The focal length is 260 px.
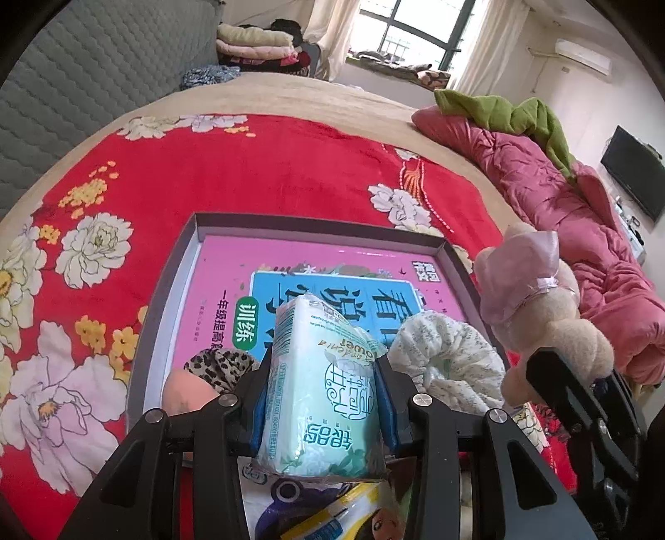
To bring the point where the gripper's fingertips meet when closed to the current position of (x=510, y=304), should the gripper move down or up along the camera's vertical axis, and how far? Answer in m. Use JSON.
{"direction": "up", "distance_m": 0.024}

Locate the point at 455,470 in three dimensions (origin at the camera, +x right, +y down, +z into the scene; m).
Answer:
(0.033, 0.047, 0.047)

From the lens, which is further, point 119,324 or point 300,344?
point 119,324

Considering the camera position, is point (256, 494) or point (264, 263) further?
point (264, 263)

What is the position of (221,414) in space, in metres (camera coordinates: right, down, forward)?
(-0.034, 0.041, 0.069)

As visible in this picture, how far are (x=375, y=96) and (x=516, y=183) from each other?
0.994 metres

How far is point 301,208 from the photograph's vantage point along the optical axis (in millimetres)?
311

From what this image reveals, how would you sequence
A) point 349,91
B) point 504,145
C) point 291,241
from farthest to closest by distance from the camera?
1. point 349,91
2. point 504,145
3. point 291,241

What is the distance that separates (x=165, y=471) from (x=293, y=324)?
0.238 ft

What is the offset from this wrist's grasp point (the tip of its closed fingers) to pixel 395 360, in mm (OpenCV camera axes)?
(51, 22, 52)

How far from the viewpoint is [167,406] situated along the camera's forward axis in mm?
110

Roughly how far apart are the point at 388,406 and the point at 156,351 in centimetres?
16.5

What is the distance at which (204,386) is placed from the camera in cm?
12.1

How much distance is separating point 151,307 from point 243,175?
0.773 ft

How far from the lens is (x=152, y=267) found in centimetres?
20.3

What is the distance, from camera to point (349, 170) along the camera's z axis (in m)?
0.396

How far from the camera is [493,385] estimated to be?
141 millimetres

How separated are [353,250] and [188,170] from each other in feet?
0.848

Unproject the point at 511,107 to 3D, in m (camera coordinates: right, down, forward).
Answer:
(0.727, -0.706, 0.634)

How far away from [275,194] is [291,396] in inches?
11.40

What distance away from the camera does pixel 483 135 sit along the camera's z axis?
0.690 m

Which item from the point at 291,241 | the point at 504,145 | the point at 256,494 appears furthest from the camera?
the point at 504,145

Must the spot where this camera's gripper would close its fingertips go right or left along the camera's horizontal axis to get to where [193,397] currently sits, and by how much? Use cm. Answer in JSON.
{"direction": "left", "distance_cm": 7.1}

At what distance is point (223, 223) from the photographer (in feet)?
0.809

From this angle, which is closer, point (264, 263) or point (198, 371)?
point (198, 371)

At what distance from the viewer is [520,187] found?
595 mm

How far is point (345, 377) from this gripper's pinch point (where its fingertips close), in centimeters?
3.9
